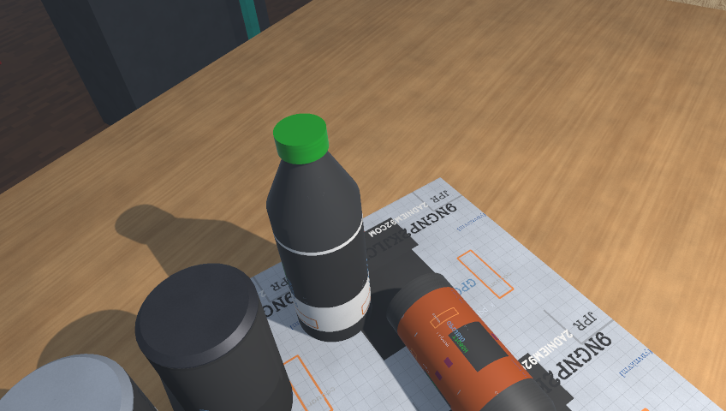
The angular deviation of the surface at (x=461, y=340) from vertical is 83°.
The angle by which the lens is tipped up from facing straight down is 45°.
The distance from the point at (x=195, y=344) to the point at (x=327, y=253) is 9.6 cm.
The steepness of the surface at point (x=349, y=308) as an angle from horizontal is 90°.
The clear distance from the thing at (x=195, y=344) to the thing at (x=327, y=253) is 3.4 cm.
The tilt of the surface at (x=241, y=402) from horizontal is 90°.
